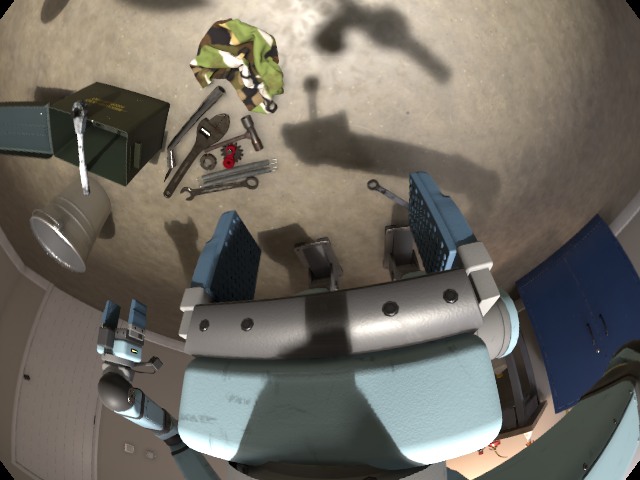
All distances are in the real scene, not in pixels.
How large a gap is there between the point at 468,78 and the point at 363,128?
300mm

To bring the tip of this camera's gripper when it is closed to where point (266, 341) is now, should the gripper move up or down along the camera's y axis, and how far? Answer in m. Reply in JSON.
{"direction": "down", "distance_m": 0.043}

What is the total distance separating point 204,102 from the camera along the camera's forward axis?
41.1cm

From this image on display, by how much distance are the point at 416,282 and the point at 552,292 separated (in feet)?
5.169

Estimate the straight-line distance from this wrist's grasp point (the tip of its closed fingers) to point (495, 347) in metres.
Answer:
0.339

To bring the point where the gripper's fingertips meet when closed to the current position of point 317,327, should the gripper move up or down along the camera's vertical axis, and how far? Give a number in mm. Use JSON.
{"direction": "down", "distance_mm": 38}

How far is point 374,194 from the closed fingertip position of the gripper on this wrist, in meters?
0.555

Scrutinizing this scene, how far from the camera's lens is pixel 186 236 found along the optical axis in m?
0.763

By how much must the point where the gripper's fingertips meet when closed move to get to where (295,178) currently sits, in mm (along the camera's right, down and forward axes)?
(-69, -151, 477)

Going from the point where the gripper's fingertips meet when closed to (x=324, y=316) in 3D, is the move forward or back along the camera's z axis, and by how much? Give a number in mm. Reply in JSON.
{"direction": "back", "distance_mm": 67}

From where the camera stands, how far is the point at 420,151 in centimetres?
54.3

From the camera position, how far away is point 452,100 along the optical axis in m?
0.430

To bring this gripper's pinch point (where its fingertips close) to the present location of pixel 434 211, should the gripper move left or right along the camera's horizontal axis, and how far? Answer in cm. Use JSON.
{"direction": "right", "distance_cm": 4.4}

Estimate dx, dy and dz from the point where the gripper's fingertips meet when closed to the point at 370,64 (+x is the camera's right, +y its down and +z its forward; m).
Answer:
(0.103, -0.354, 0.256)

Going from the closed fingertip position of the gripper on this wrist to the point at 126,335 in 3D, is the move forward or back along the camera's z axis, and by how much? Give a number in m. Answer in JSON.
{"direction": "forward", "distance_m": 0.159}

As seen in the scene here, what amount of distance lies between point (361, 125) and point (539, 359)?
77.32 inches

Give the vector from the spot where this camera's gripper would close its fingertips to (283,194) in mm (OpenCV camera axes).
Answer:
(-106, -115, 516)

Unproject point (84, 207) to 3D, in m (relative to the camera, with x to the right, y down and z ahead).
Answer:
(-0.758, -0.105, 0.475)

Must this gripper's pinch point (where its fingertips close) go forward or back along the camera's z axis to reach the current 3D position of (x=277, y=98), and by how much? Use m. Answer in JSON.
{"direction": "forward", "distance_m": 0.314}

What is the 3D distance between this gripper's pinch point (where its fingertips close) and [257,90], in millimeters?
450
